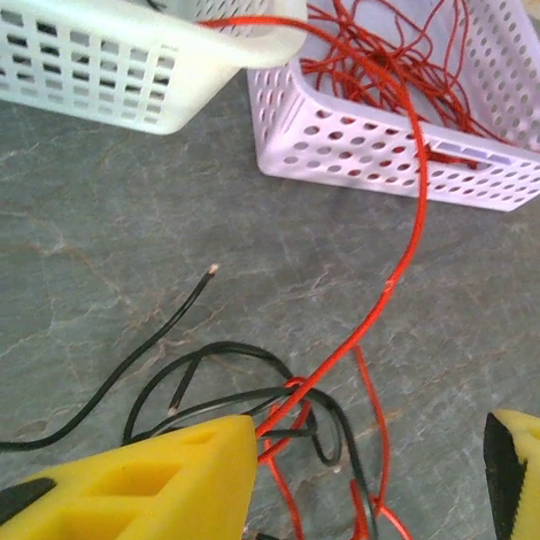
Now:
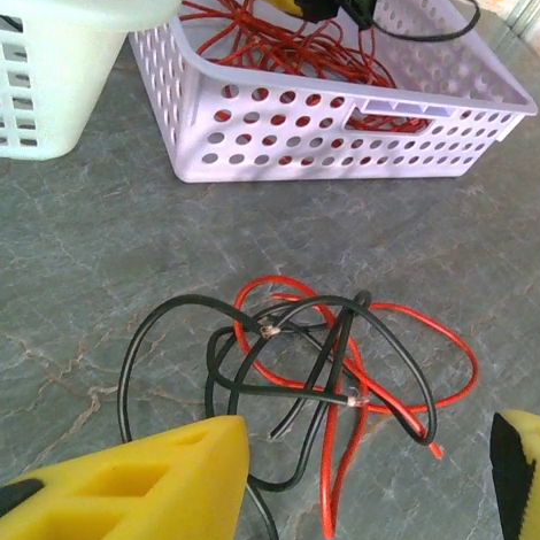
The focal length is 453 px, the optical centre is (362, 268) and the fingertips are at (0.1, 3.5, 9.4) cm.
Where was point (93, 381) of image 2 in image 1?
[163, 334]
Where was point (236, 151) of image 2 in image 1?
[314, 158]
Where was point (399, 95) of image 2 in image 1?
[468, 141]
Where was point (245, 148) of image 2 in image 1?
[323, 158]
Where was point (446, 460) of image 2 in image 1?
[430, 467]
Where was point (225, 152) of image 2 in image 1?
[305, 157]
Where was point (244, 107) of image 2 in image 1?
[331, 127]
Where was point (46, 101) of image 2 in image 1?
[174, 97]
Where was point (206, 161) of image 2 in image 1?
[287, 161]
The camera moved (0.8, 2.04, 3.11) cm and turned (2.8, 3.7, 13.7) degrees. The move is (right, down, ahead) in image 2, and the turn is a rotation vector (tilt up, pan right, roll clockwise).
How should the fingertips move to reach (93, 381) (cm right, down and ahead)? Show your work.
Match in image 1: (163, 334)
Lens distortion: small
Without the rotation = (163, 334) rotated by (-2.8, -3.7, -13.7) degrees = (150, 410)
Disparity in x = 150 - 93 = 57 px
Pixels from centre = 150 - 362 = -212 px
Depth = (focal length * move right - pixels from centre * move ahead) / disparity = (453 * 0.8 - (-212) * 3.11) / 57 = (362.4 - (-659.32)) / 57 = 1021.72 / 57 = 17.9 cm
Right of the camera = (x - centre x) * depth / focal length = (93 - 362) * 17.9 / 453 = -10.6 cm
Down from the camera = (y - centre y) * depth / focal length = (381 - 268) * 17.9 / 453 = 4.5 cm
From the fingertips = (right, down, depth) - fingertips = (-10.6, 4.5, 17.9) - (0.1, 3.5, 9.4) = (-10.7, 1.0, 8.5) cm
If I closed now, would that point be between the fingertips? no
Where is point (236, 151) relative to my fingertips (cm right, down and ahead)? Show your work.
Match in image 1: (314, 158)
Lens distortion: small
Without the rotation = (314, 158) rotated by (-2.8, -3.7, -13.7) degrees = (263, 198)
Disparity in y = 198 - 151 = 47 px
Pixels from centre = 198 - 268 = -70 px
Depth = (focal length * move down - pixels from centre * move ahead) / disparity = (453 * 2.04 - (-70) * 3.11) / 47 = (924.12 - (-217.7)) / 47 = 1141.82 / 47 = 24.3 cm
Right of the camera = (x - centre x) * depth / focal length = (236 - 362) * 24.3 / 453 = -6.8 cm
Down from the camera = (y - centre y) * depth / focal length = (151 - 268) * 24.3 / 453 = -6.3 cm
From the fingertips = (right, down, depth) - fingertips = (-6.8, -6.3, 24.3) - (0.1, 3.5, 9.4) = (-6.9, -9.8, 14.9) cm
If I closed now, would that point be between the fingertips? no
